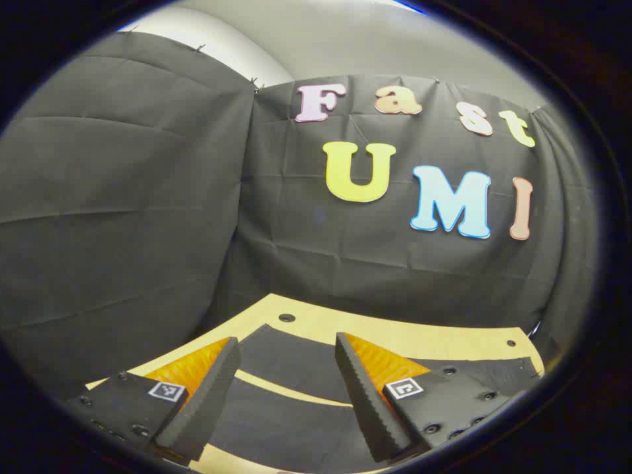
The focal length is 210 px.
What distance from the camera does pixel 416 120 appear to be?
620mm

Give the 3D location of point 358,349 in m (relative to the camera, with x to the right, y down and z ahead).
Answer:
(0.029, 0.077, 0.111)

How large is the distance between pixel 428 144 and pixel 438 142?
57 mm

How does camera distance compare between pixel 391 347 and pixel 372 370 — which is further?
pixel 391 347

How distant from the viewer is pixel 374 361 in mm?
95

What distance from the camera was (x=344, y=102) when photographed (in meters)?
0.632

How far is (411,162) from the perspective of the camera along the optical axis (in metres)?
0.650

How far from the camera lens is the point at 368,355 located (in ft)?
0.338

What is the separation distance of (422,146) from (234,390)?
98.5 cm

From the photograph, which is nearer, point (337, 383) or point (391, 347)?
point (337, 383)

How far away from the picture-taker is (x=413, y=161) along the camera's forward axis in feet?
2.126

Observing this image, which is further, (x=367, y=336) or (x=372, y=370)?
(x=367, y=336)

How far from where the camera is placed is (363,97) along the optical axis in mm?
626

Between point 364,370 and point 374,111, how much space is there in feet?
2.752

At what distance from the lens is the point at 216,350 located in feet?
0.338

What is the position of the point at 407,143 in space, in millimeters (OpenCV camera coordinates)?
(341, -376, 637)

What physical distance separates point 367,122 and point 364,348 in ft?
2.534
